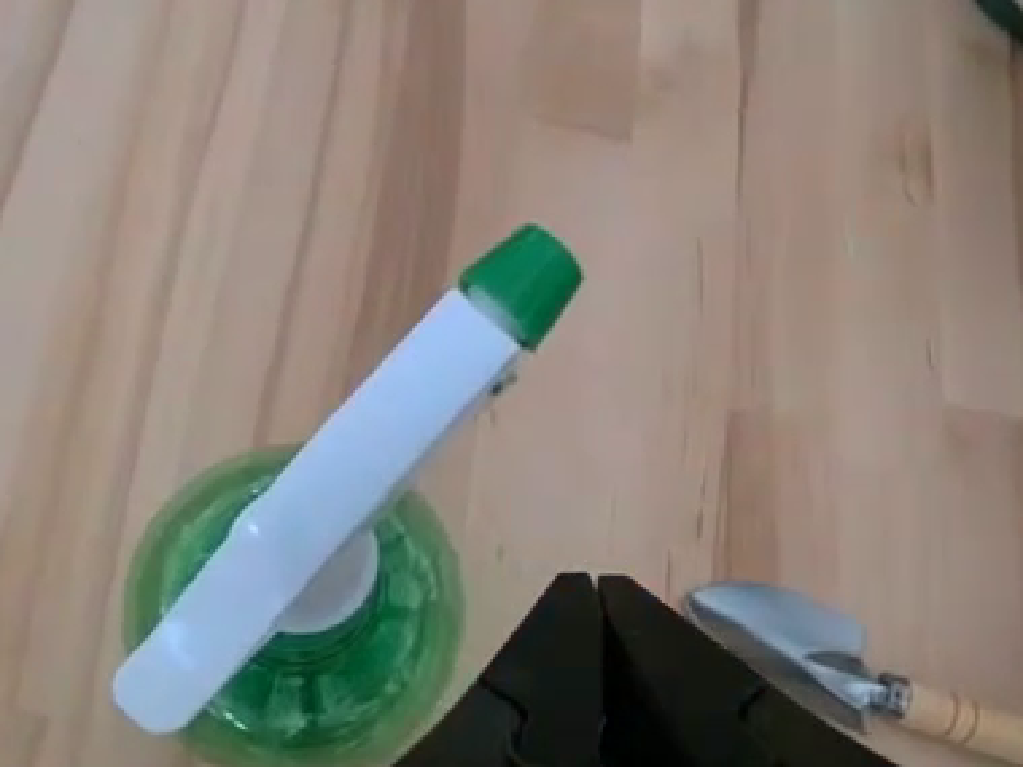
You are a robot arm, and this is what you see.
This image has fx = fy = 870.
1. Which direction should the handle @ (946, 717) be pushed, toward the camera or away from the camera, so it ends up the same distance from the lens as the green nozzle cap @ (520, 278)?
toward the camera
2. If a scanner read this picture from top to bottom, which of the green nozzle cap @ (520, 278) or the handle would get scanned first?
the green nozzle cap
3. Suppose one were moved onto the camera's line of sight to the other, both keeping their distances. Which of the green nozzle cap @ (520, 278) or the handle would be blocked?
the handle
4. Tapping the handle on its right edge sends it which way, away from the centre or toward the centre of the image?
toward the centre
5. Counting pixel columns from the left edge, does the handle come after the middle column?
yes
